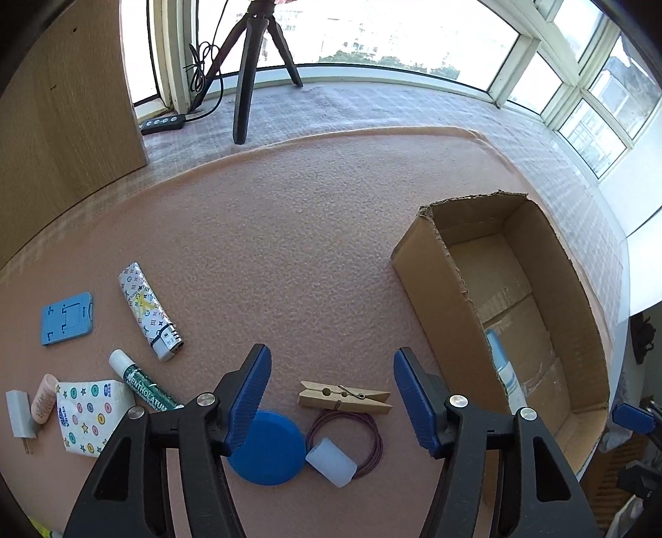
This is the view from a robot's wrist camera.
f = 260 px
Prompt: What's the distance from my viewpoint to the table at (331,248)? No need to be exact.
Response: 20 cm.

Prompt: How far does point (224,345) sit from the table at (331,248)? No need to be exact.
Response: 11 cm.

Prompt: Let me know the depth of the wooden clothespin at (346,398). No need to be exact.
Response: 14 cm.

